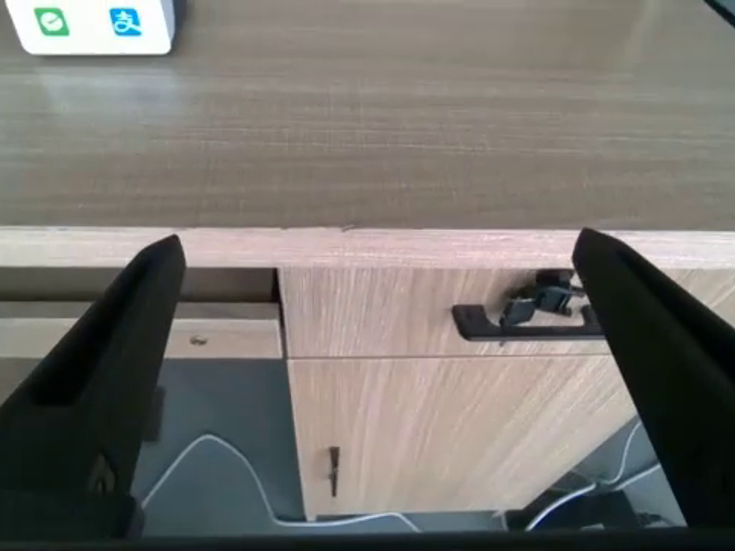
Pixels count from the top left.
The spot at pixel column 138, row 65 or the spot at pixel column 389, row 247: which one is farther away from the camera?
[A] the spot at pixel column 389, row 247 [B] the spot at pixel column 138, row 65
B
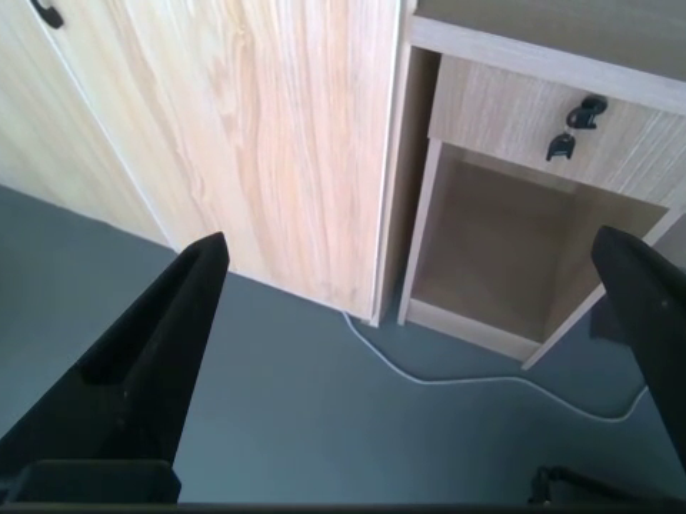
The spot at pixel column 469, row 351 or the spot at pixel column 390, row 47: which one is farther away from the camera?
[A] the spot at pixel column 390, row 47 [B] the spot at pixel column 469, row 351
B
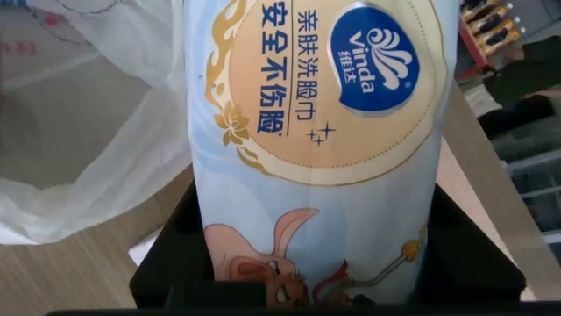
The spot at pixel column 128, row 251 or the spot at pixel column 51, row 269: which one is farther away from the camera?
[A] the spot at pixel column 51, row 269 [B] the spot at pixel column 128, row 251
B
